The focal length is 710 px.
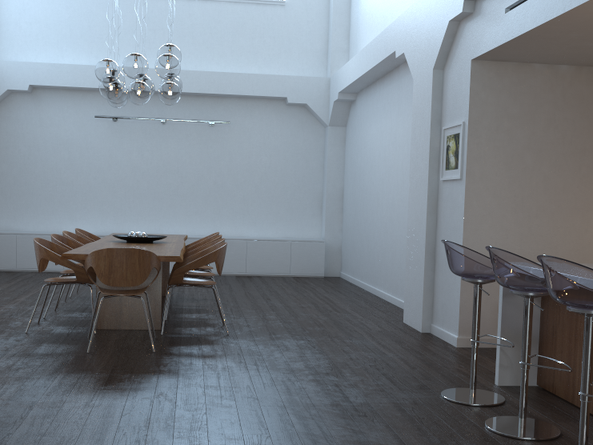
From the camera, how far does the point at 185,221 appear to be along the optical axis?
473 inches

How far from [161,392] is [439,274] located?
329 centimetres

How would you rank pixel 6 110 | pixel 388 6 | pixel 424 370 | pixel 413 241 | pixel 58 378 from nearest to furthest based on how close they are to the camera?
pixel 58 378 < pixel 424 370 < pixel 413 241 < pixel 388 6 < pixel 6 110

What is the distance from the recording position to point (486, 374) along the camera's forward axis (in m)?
5.25

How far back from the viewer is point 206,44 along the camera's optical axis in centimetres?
1198

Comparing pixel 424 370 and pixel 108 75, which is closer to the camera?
pixel 424 370

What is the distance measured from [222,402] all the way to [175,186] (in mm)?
8057

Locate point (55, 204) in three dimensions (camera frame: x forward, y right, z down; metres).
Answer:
(11.69, -4.01, -0.30)

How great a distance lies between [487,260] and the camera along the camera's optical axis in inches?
170

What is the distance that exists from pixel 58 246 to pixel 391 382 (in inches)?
140

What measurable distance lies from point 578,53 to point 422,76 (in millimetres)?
1686

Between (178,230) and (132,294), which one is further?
(178,230)

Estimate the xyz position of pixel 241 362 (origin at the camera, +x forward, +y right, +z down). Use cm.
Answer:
(534, -42, 106)

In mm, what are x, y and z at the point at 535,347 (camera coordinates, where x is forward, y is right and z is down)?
(4963, 1660, 871)

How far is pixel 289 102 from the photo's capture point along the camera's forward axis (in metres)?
11.9

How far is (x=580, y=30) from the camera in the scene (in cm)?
512

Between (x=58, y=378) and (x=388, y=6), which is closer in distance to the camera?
(x=58, y=378)

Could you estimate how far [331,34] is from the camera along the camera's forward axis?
472 inches

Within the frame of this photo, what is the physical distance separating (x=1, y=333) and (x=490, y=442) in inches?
171

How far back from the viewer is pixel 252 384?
471 cm

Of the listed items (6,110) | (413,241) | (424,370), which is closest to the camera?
(424,370)

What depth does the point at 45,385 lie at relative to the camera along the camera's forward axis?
4.48 meters

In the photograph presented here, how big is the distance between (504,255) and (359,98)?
7.63 metres
